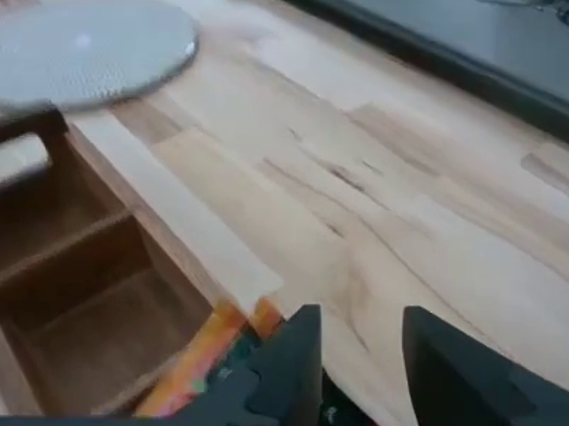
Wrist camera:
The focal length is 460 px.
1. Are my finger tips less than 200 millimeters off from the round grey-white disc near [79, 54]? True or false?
false
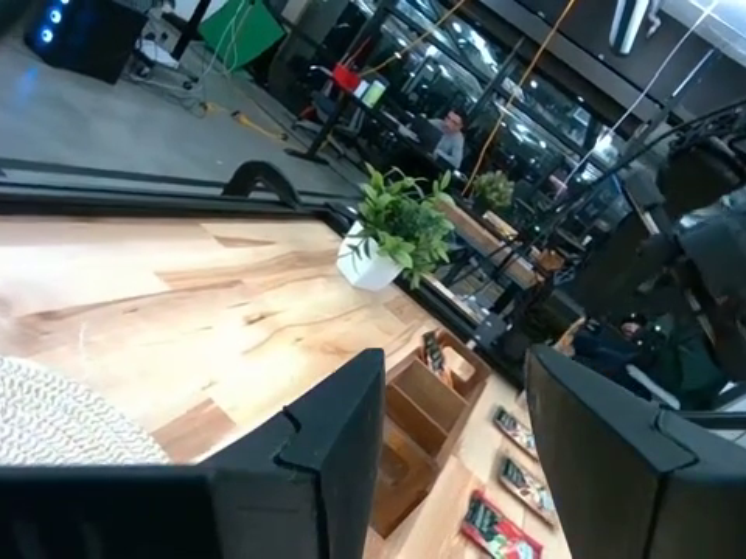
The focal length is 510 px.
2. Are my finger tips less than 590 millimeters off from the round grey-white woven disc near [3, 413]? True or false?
true
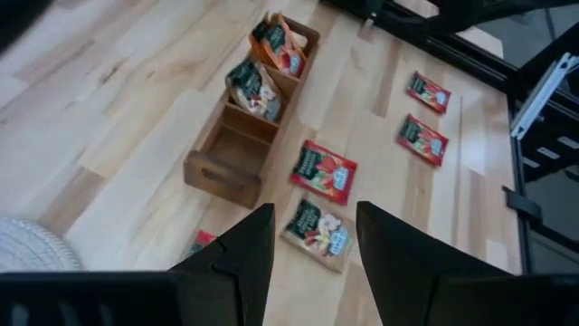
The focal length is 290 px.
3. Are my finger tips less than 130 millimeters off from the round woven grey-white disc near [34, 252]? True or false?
false
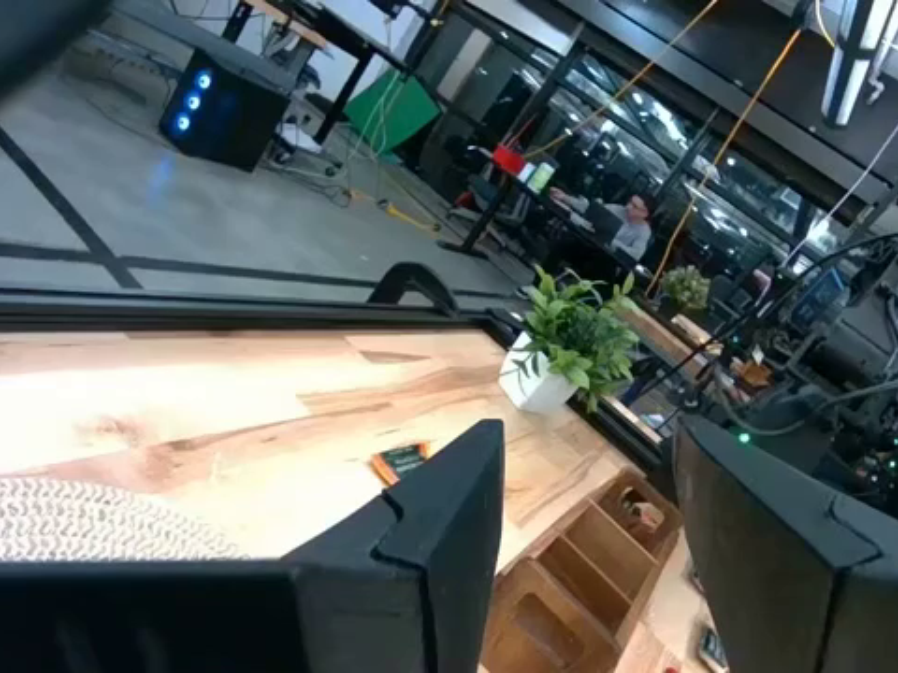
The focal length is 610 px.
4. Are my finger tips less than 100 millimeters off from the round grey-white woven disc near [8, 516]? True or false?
false
